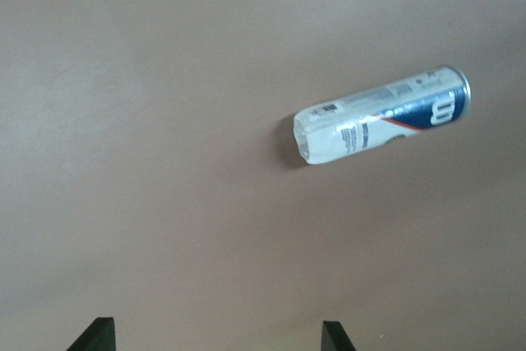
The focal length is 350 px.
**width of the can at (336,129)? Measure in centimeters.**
7.0 centimeters.

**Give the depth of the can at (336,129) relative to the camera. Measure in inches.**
17.0 inches.

